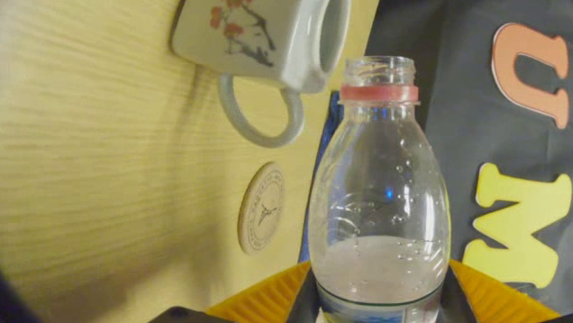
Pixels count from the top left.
Q1. Does point (376, 68) lie beyond 2 inches of the camera? Return JSON.
A1. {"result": true}

Q2. Does point (479, 188) lie farther from the camera than point (469, 292)? Return JSON.
A2. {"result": true}

Q3. how far away is point (517, 93) from point (503, 238)
Use inches. Return JSON.
A3. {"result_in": 17.7}

Q4. Which object, point (503, 238) or point (393, 189), has more distance to the camera? Return JSON.
A4. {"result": "point (503, 238)"}

